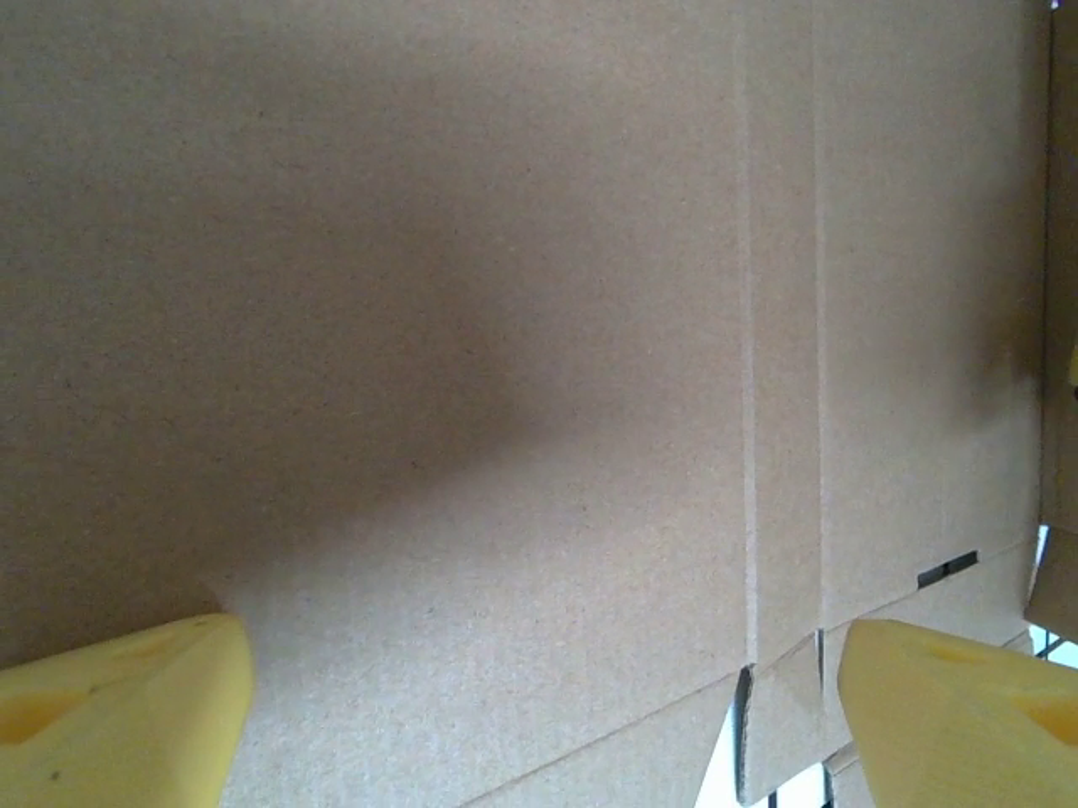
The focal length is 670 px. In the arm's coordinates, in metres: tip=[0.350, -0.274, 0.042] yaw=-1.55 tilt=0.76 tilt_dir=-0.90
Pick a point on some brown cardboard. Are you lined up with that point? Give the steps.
Brown cardboard: pixel (1053, 601)
Where the gripper would land if lowered vertically: (450, 600)
Gap right in the picture ~ 0.250 m
Gap up in the picture ~ -0.045 m
Picture right, in the arm's axes = (cos(yaw), sin(yaw)) = (cos(-1.55), sin(-1.55)) = (0.021, -1.000)
Picture up, in the arm's axes = (-sin(yaw), cos(yaw)) = (1.000, 0.021)
Move = gap right * picture right + gap up * picture up = 0.250 * (0.021, -1.000) + (-0.045) * (1.000, 0.021) = (-0.040, -0.251) m
Goal = tip + move = (0.350, -0.274) + (-0.040, -0.251) = (0.310, -0.525) m
Distance to move = sqrt((-0.040)**2 + (-0.251)**2) = 0.254 m
Lined up (within 0.02 m)? 0.254 >= 0.02, so no
